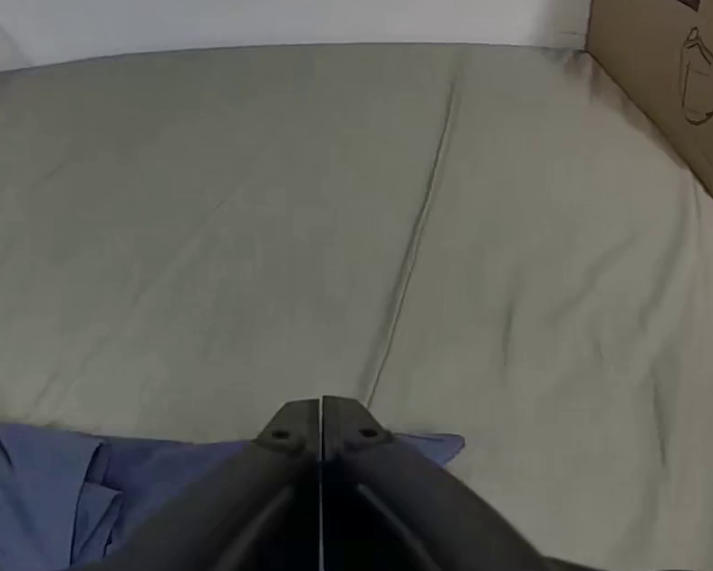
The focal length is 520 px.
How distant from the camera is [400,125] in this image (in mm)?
674

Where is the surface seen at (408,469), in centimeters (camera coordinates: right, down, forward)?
(0.9, 3.2, 8.7)

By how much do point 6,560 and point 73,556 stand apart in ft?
0.158

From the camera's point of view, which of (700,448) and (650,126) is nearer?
(700,448)

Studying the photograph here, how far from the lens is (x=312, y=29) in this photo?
94.9cm

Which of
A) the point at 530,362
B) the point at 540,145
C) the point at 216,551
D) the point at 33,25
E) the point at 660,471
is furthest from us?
the point at 33,25

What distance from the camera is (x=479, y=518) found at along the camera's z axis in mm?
73

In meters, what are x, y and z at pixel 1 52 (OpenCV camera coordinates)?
(-0.875, -0.542, 0.966)

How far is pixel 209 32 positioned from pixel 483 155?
0.685 metres

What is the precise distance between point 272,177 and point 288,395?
0.299 meters

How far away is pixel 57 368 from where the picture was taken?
1.230 ft

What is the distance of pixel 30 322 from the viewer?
0.410 meters

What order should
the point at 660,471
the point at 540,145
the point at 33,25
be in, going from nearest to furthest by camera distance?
the point at 660,471 < the point at 540,145 < the point at 33,25

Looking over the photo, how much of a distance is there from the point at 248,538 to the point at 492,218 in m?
0.484

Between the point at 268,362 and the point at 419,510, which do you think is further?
the point at 268,362

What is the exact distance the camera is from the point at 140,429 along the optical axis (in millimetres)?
342

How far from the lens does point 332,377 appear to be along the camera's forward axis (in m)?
0.382

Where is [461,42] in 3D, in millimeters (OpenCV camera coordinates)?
(224, -490, 960)

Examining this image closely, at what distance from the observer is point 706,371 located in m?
0.370

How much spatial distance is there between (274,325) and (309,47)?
2.372 ft

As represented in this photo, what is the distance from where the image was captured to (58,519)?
0.279m

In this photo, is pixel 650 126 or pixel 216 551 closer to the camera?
pixel 216 551

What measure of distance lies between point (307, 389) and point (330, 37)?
0.824 meters
